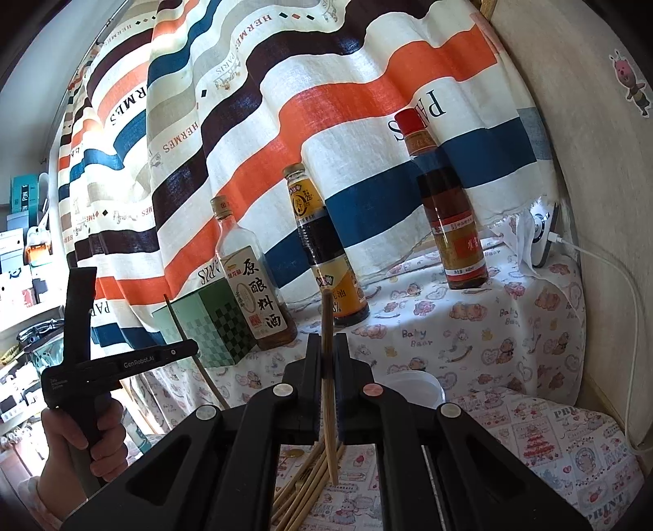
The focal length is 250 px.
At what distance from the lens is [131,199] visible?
488 mm

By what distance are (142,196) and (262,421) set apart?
2.199 feet

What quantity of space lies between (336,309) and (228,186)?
269 mm

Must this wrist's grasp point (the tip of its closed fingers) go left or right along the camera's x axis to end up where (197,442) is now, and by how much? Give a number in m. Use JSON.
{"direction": "left", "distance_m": 0.037}

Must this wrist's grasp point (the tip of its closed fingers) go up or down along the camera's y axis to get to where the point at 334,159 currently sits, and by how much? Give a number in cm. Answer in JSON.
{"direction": "up", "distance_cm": 17.2}

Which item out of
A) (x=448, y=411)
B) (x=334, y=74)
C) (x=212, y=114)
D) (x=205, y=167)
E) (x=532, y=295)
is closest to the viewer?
(x=448, y=411)

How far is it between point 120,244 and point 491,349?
772 mm

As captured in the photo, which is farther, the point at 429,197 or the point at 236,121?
the point at 236,121

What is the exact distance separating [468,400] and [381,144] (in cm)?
37.3

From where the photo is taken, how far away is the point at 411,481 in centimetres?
3.9

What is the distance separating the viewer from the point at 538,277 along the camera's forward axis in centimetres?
22.8

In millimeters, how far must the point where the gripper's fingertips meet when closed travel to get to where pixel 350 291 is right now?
223

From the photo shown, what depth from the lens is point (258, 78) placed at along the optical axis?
10.73 inches

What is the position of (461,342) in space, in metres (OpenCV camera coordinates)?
(0.172, 0.084, 0.278)

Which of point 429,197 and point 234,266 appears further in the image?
point 234,266

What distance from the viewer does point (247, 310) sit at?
37.3 cm

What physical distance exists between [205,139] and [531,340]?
58.3cm

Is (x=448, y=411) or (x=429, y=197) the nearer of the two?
(x=448, y=411)

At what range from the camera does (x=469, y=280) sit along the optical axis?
0.294 m

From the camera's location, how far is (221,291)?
0.392 meters

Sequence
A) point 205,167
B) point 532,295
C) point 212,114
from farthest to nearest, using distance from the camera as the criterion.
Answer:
point 205,167
point 212,114
point 532,295

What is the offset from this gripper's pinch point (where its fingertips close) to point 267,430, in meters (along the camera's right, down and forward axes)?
(-0.017, 0.006, -0.071)

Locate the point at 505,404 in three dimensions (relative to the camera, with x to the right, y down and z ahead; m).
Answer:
(0.237, 0.172, 0.237)

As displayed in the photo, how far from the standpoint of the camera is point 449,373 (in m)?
0.293

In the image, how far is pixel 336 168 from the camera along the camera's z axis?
0.274 m

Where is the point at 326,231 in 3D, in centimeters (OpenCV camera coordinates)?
(0.0, -6.0, 33.6)

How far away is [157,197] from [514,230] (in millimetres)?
610
